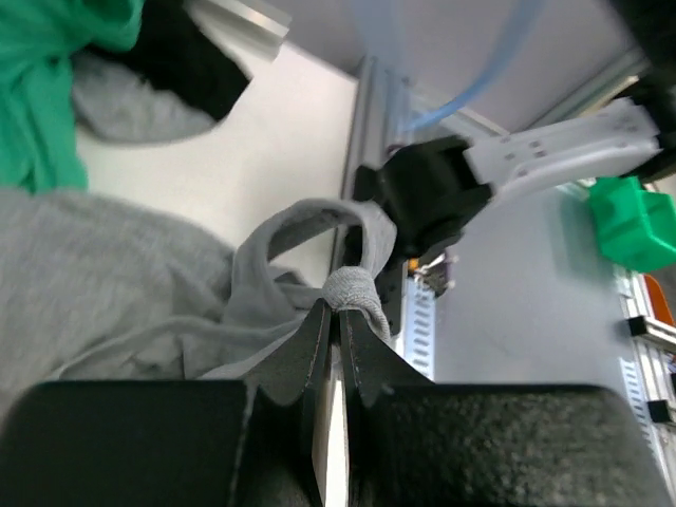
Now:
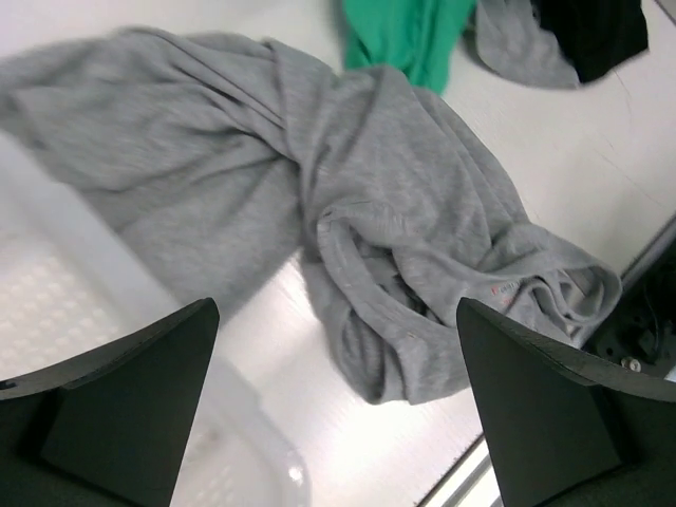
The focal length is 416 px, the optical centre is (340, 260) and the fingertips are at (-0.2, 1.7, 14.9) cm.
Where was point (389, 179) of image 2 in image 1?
[63, 290]
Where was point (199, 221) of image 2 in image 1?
out of view
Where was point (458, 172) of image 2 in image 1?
[133, 248]
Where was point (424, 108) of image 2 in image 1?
[60, 209]
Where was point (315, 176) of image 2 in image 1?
out of view
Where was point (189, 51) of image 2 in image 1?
out of view
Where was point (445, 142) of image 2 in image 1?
[97, 230]
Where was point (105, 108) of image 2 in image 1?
out of view
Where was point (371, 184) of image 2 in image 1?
[45, 307]
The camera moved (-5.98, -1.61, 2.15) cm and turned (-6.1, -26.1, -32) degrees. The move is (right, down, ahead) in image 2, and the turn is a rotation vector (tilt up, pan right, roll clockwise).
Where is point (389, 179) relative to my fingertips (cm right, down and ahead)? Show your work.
Same point in image 1: (63, 290)
Lens distortion: small
Without the rotation = (63, 290) rotated by (6.1, 26.1, 32) degrees = (308, 164)
Disparity in x = 308 - 389 = -81 px
Pixels from centre = 308 - 340 = -32 px
Depth = (focal length · move right - pixels from centre · move ahead) / disparity = (416 · (-5.98) - (-32) · 2.15) / (-81) = (-2487.68 - (-68.8)) / (-81) = -2418.88 / (-81) = 29.9 cm
Right of the camera = (x - centre x) · depth / focal length = (389 - 340) · 29.9 / 416 = 3.5 cm
Down from the camera = (y - centre y) · depth / focal length = (179 - 260) · 29.9 / 416 = -5.8 cm
Offset = (right, down, depth) - fingertips = (3.5, -5.8, 29.9) - (-0.2, 1.7, 14.9) = (3.7, -7.5, 15.0) cm
Between the fingers? no
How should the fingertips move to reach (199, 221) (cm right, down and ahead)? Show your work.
Same point in image 1: out of view, so can't triangulate
Estimated depth ≈ 28.5 cm
Right of the camera = (x - centre x) · depth / focal length = (199 - 340) · 28.5 / 416 = -9.7 cm
Down from the camera = (y - centre y) · depth / focal length = (221 - 260) · 28.5 / 416 = -2.7 cm
Offset = (right, down, depth) - fingertips = (-9.7, -2.7, 28.5) - (-0.2, 1.7, 14.9) = (-9.5, -4.4, 13.6) cm
Between the fingers? no
